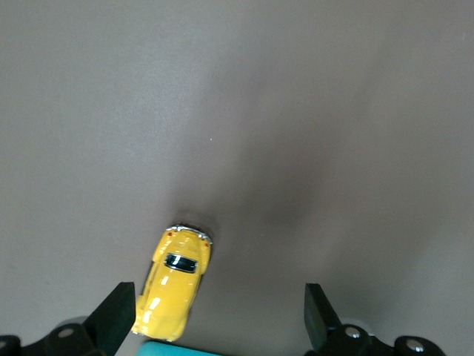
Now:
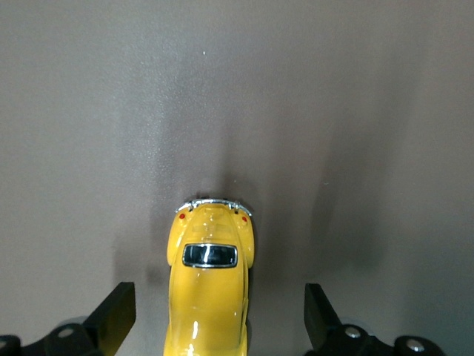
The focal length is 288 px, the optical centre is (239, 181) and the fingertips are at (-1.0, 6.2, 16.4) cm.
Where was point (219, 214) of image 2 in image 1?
[192, 239]
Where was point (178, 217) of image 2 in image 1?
[166, 234]
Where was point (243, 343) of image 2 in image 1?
[184, 319]
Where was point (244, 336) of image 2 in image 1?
[186, 315]
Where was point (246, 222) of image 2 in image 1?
[207, 247]
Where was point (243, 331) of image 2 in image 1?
[189, 311]
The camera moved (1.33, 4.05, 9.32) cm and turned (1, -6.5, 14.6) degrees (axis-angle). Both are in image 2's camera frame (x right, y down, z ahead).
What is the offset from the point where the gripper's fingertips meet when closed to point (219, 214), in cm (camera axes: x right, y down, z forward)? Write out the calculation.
In image 1: (192, 239)
Lens distortion: small
Without the rotation = (192, 239) rotated by (-1, 6.5, -14.6) degrees = (241, 249)
Parallax in y = 249 − 214 = 35 px
Pixels from centre = 249 − 181 = 68 px
Depth = (focal length × move down − pixels from centre × move ahead) ÷ parallax = (288 × 4.05 − 68 × 9.32) ÷ 35 = (1166.4 − 633.76) ÷ 35 = 532.64 ÷ 35 = 15.2 cm
Right of the camera = (x − centre x) × depth ÷ focal length = (219 − 239) × 15.2 ÷ 288 = -1.1 cm
Down from the camera = (y − centre y) × depth ÷ focal length = (214 − 181) × 15.2 ÷ 288 = 1.7 cm
From the fingertips = (right, down, depth) − fingertips = (-1.1, 1.7, 15.2) − (-1.0, 6.2, 16.4) = (-0.1, -4.5, -1.2) cm
Between the fingers? no
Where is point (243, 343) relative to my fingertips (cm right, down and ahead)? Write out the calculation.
In image 1: (184, 319)
Lens distortion: small
Without the rotation = (184, 319) rotated by (-1, 6.5, -14.6) degrees = (254, 329)
Parallax in y = 329 − 343 = -14 px
Pixels from centre = 329 − 181 = 148 px
Depth = (focal length × move down − pixels from centre × move ahead) ÷ parallax = (288 × 4.05 − 148 × 9.32) ÷ (-14) = (1166.4 − 1379.36) ÷ (-14) = -212.96 ÷ (-14) = 15.2 cm
Right of the camera = (x − centre x) × depth ÷ focal length = (243 − 239) × 15.2 ÷ 288 = 0.2 cm
Down from the camera = (y − centre y) × depth ÷ focal length = (343 − 181) × 15.2 ÷ 288 = 8.6 cm
From the fingertips = (right, down, depth) − fingertips = (0.2, 8.6, 15.2) − (-1.0, 6.2, 16.4) = (1.2, 2.4, -1.2) cm
Between the fingers? no
